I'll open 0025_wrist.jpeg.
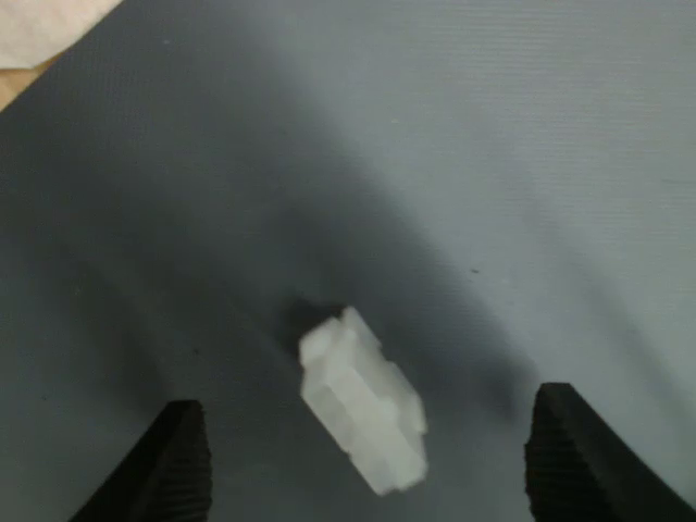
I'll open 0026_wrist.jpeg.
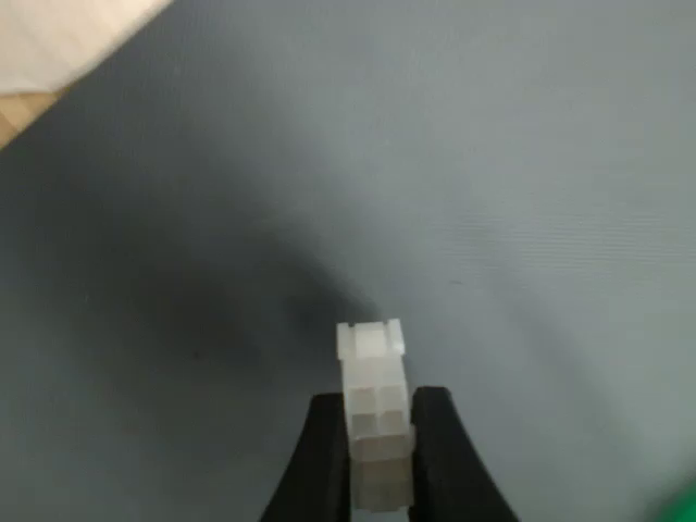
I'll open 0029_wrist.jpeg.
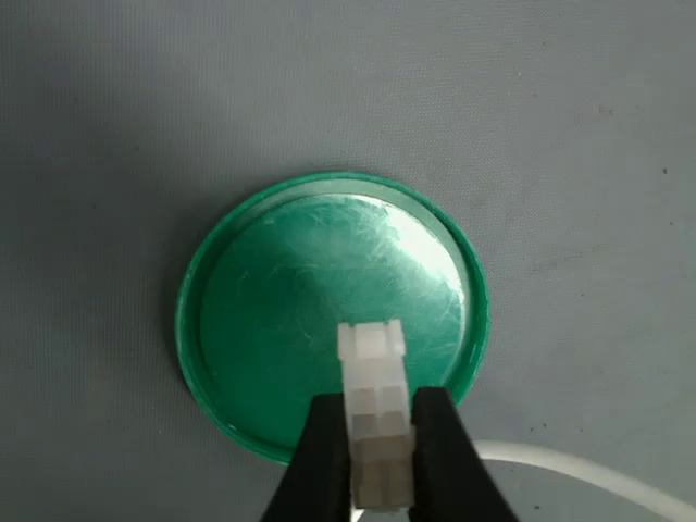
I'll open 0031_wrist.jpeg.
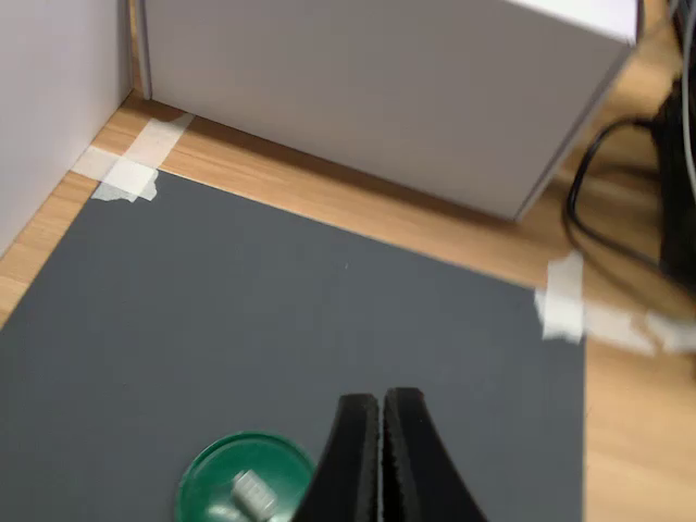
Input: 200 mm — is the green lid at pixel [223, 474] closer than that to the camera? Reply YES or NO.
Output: NO.
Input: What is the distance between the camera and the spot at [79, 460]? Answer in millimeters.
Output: 392
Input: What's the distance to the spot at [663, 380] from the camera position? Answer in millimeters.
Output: 489
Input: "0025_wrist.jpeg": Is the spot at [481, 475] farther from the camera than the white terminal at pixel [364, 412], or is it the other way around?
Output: spot at [481, 475]
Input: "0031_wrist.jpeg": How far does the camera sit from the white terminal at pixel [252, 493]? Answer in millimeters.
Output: 387
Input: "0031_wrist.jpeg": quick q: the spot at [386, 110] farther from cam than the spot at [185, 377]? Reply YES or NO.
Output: YES.
